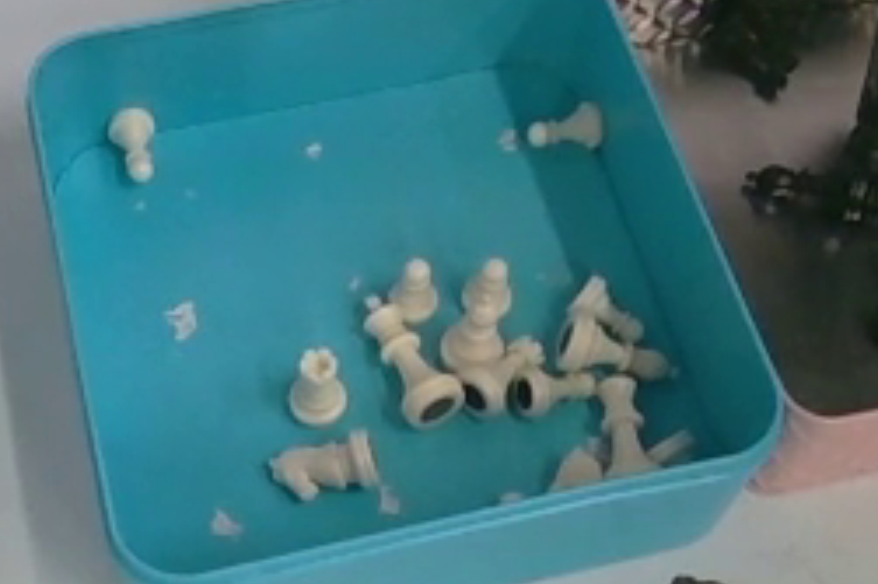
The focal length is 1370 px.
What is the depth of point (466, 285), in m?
0.43
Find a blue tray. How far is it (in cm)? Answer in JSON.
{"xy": [341, 124], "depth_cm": 47.0}
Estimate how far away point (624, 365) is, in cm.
41.8
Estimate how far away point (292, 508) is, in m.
0.41
